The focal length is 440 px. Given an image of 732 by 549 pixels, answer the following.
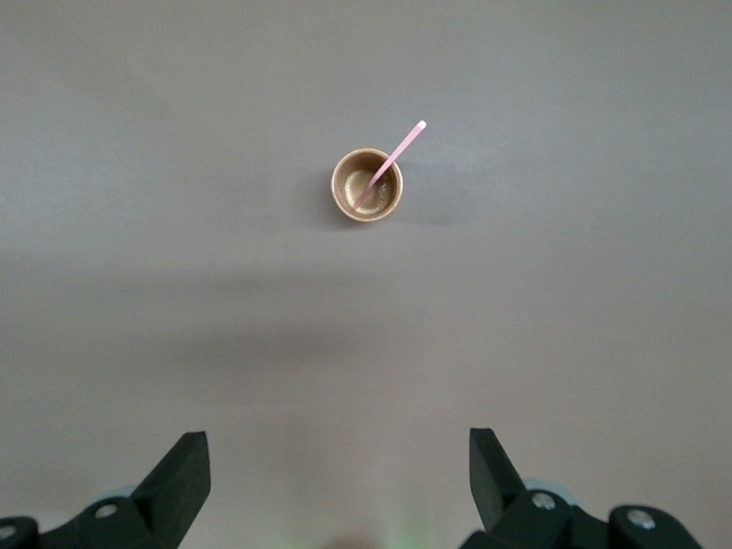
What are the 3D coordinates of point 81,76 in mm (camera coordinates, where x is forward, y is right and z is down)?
(602, -395, -275)

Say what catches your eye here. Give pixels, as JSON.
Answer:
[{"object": "chopstick", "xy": [403, 142]}, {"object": "holder", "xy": [344, 195]}]

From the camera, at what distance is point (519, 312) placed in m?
0.65

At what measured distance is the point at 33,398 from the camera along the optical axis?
68.1 centimetres

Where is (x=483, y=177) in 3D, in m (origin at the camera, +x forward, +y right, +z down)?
(0.620, 0.160, -0.138)

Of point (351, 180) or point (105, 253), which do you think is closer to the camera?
point (351, 180)

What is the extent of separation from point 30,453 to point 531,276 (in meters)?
0.82

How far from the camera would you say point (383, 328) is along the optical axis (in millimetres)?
657

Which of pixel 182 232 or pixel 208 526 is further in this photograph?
pixel 208 526

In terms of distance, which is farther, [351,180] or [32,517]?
[32,517]

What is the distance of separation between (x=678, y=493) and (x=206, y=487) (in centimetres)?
82.1

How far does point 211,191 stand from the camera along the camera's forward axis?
62.8 centimetres

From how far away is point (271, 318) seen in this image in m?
0.66

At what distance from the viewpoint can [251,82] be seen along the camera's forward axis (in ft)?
1.98

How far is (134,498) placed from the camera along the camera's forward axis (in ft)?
0.38

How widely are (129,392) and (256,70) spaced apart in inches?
20.28

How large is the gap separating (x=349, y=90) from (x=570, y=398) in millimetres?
556

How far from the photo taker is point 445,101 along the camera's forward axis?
0.60 meters
